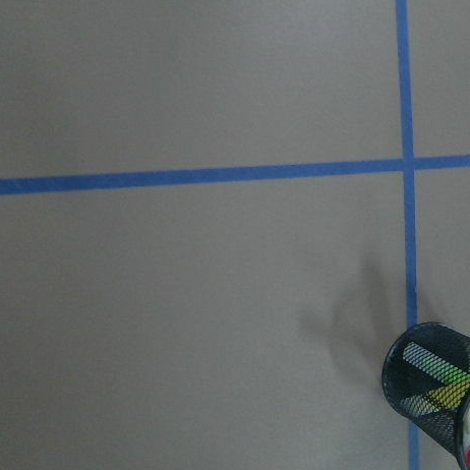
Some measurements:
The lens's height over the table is 32.7 centimeters.
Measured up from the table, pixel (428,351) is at 2.1 centimeters.
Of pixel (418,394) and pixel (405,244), pixel (418,394) is higher.
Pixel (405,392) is 1.9 centimeters above the table.
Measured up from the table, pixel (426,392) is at 4.0 centimeters.
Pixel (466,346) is 4.5 centimeters above the table.
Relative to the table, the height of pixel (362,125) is 0.0 centimeters.
